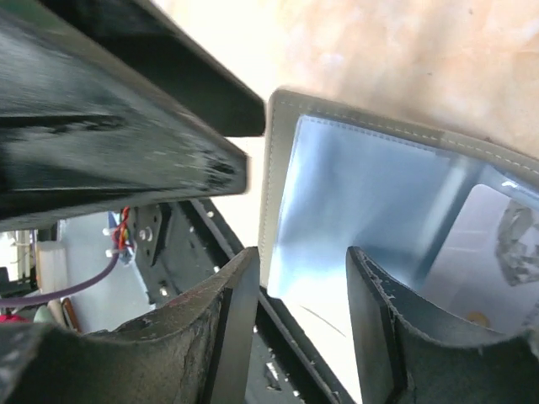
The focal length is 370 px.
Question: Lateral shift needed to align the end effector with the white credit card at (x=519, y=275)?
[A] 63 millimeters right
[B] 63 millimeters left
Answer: [A] 63 millimeters right

